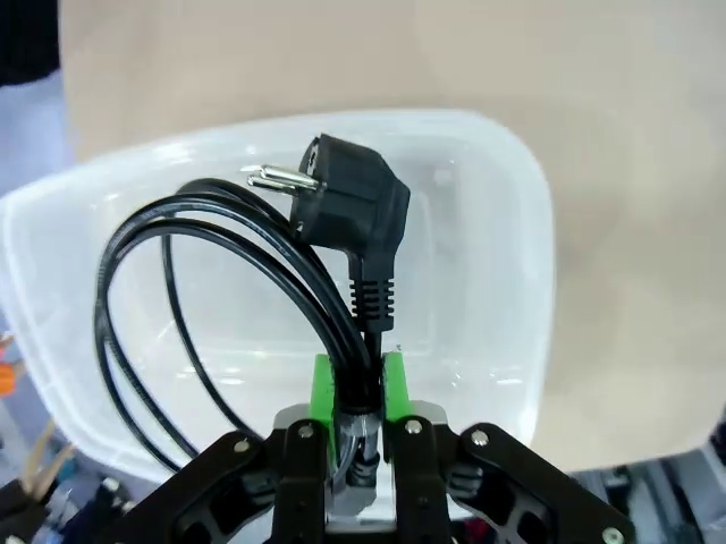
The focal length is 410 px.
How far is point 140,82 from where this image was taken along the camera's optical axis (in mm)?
254

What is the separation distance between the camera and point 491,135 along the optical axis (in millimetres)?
139

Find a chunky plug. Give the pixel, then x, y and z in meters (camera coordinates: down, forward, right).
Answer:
[346,210], at (-0.020, 0.121, -0.005)

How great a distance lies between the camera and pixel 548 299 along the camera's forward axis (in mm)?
153

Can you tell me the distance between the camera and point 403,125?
14.2 centimetres

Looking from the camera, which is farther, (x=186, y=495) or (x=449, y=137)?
(x=449, y=137)

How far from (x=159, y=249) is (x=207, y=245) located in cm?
4.6

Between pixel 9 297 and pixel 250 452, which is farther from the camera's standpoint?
pixel 9 297

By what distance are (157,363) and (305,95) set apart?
260 millimetres

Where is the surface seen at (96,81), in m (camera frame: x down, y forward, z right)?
(-0.160, 0.257, -0.215)

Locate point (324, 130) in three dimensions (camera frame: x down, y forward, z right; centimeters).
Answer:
(-5.5, 14.6, -1.4)

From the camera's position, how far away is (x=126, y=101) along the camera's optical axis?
26.1cm

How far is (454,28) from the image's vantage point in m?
0.214

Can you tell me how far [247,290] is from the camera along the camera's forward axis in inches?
11.74

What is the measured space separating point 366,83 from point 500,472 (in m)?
0.226

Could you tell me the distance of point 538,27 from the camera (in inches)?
8.05

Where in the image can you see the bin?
[499,249]

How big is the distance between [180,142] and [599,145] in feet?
0.793

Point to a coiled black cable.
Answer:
(286, 278)
